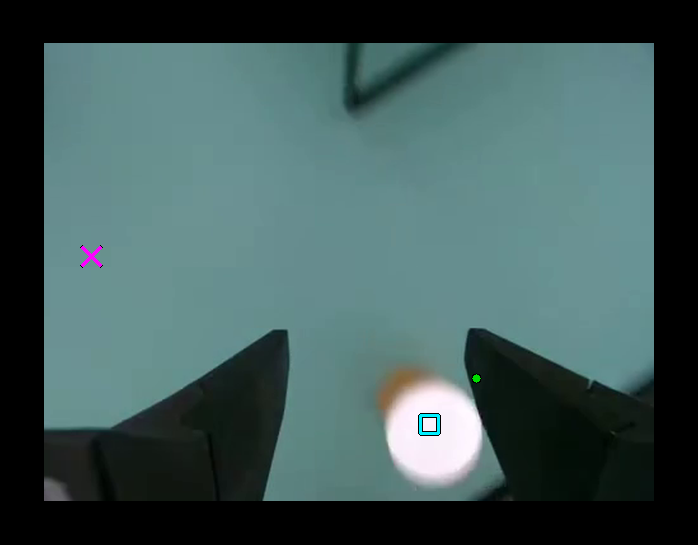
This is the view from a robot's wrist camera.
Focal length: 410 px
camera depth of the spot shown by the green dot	10 cm
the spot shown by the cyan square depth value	19 cm
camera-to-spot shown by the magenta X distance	25 cm
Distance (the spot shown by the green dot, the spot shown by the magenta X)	25 cm
